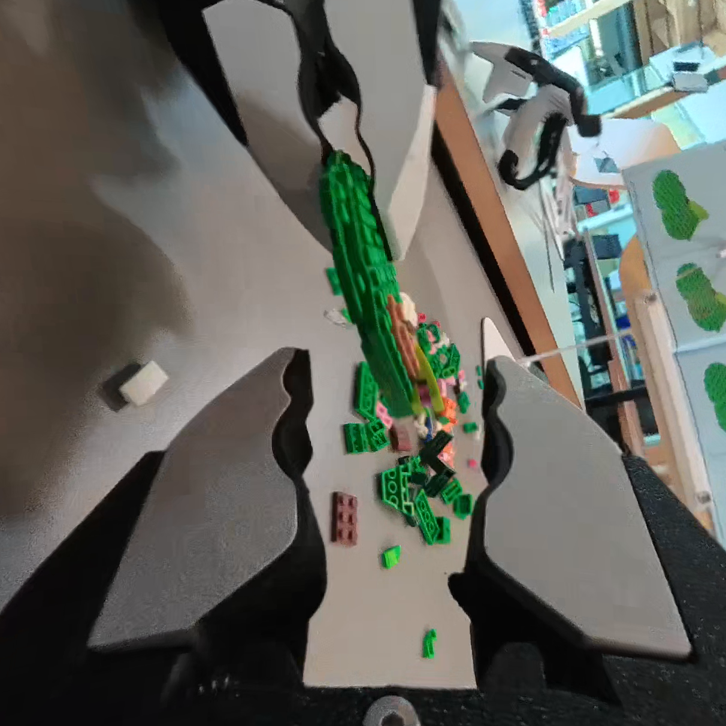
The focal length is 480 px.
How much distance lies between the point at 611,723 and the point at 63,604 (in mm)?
68

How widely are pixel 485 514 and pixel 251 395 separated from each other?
2.24 inches

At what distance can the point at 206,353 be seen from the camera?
0.192 meters

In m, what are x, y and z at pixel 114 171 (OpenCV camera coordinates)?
(-0.086, -0.067, 0.181)

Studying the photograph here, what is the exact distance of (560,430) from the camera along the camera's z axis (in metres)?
0.093

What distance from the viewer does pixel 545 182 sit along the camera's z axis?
1.124 m

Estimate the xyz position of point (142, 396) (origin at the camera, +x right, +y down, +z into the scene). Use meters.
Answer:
(-0.069, 0.011, 0.158)

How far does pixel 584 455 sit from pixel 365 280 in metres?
0.065

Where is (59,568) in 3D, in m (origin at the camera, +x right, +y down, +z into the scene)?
(-0.043, 0.030, 0.070)

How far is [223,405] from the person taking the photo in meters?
0.104

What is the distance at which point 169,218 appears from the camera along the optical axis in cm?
19.6

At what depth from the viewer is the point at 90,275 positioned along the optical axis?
0.162 metres

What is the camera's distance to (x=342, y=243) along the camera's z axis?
119 millimetres

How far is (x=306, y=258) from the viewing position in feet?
0.890

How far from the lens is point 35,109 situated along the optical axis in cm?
16.3
